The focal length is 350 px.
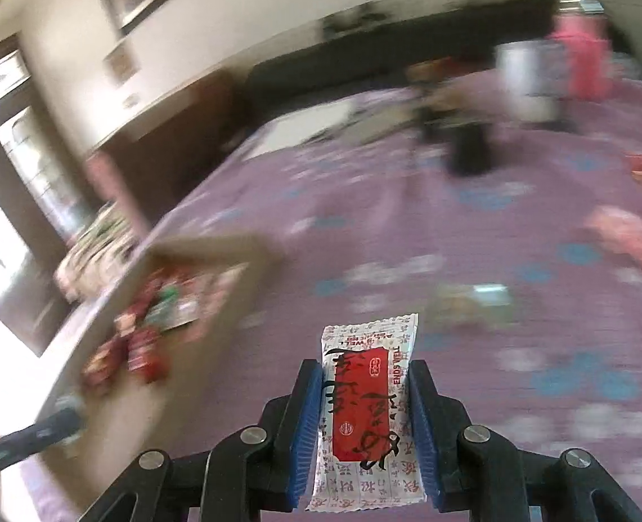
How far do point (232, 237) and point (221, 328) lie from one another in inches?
4.28

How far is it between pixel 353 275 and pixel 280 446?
0.731 ft

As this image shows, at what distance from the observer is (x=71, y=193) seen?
2.640 metres

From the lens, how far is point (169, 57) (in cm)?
186.0

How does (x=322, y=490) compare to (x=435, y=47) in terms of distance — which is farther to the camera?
(x=435, y=47)

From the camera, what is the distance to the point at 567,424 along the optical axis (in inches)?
5.41

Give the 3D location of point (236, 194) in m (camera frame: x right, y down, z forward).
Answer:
(-0.132, -0.103, 0.524)

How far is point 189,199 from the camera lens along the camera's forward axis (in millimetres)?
594

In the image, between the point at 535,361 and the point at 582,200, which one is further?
the point at 582,200

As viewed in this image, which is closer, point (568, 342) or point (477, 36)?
point (568, 342)

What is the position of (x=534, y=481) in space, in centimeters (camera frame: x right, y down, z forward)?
(4.8, 5.1, 5.7)

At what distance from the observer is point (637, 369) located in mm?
133

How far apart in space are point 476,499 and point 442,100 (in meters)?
0.355

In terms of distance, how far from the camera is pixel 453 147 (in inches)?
12.80

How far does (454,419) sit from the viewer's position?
0.081 meters

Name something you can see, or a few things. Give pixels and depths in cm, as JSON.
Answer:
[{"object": "purple flowered tablecloth", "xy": [578, 371], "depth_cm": 15.5}, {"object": "pink container", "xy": [583, 56], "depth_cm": 33.8}, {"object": "pink packet", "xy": [634, 236], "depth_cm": 18.4}]

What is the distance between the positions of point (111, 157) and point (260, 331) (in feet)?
4.280

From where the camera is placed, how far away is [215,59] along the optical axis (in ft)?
5.919
